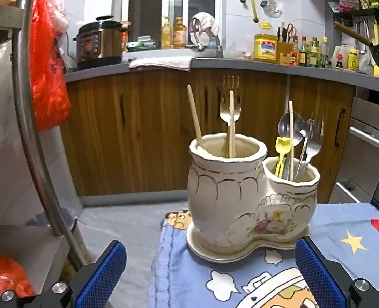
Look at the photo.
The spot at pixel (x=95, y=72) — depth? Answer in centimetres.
91.1 cm, roughly.
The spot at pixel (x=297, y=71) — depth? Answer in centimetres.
88.5 cm, roughly.
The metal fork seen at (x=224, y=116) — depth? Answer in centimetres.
27.6 cm, roughly.
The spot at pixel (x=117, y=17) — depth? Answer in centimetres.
140.0 cm, roughly.
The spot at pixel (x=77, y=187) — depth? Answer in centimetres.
115.0 cm, roughly.
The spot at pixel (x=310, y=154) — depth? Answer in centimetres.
27.1 cm, roughly.
